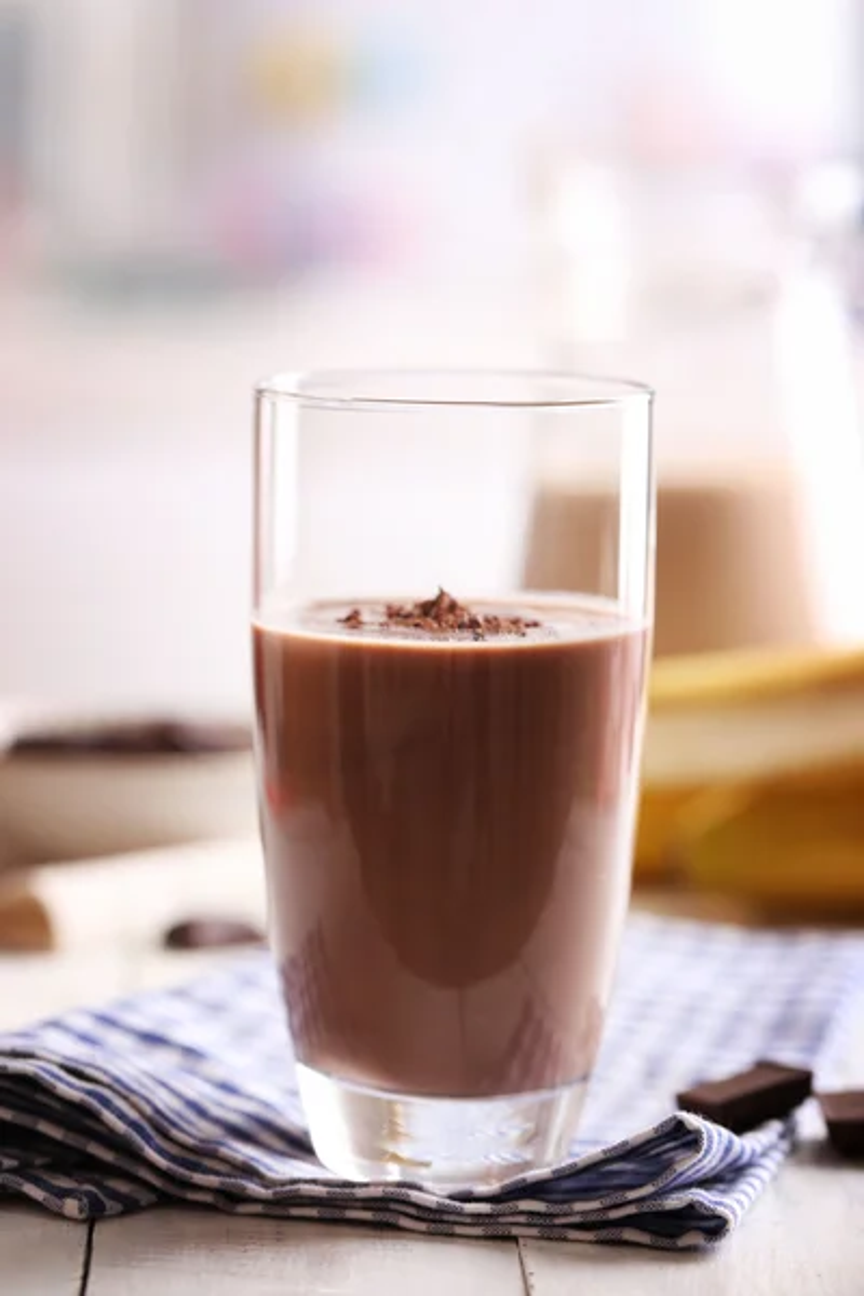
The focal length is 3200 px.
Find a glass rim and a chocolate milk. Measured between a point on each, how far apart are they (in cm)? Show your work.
Glass rim: at (368, 381), depth ≈ 61.1 cm
Chocolate milk: at (446, 839), depth ≈ 55.8 cm
Difference in the image plane ≈ 8.6 cm
Depth difference = 61.1 - 55.8 = 5.3 cm
Total distance = √(difference in the image plane² + depth difference²) = √(8.6² + 5.3²) = 10.1 cm
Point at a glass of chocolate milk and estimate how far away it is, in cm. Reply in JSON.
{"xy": [448, 754], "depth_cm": 55.5}
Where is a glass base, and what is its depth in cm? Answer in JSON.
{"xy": [437, 1132], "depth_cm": 56.5}
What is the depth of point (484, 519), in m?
0.604
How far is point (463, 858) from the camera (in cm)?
56.0
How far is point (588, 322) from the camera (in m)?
0.833
